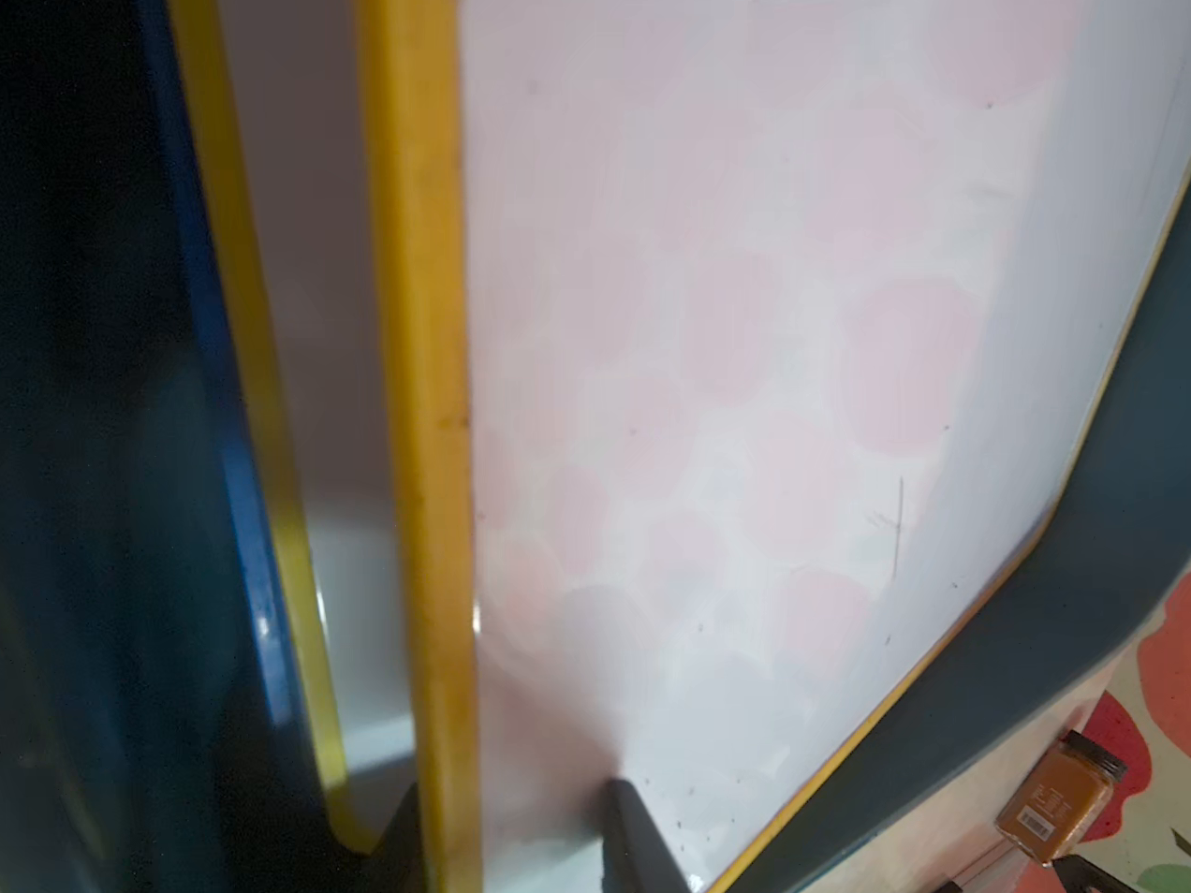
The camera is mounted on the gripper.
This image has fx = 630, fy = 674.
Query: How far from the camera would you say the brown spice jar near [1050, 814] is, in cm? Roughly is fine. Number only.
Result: 53
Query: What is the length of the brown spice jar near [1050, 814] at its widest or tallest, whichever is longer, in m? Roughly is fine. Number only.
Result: 0.11
